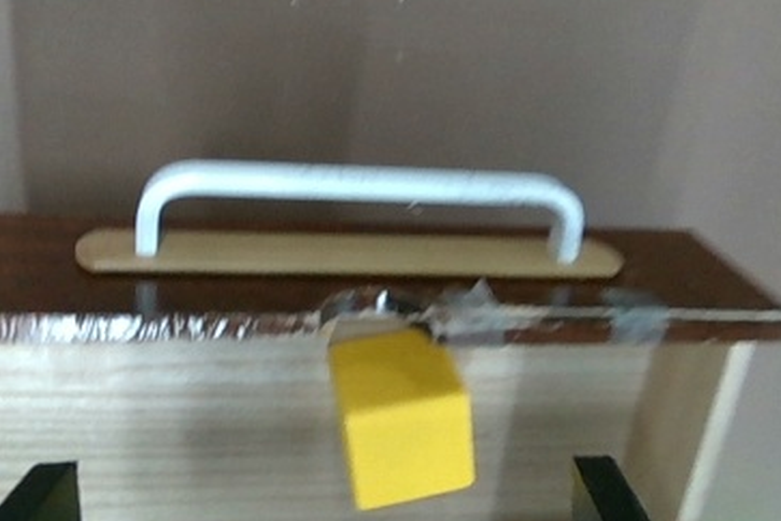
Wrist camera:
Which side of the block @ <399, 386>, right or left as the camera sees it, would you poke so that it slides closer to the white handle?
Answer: Right
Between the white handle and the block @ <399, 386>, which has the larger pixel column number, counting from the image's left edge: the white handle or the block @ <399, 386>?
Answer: The block
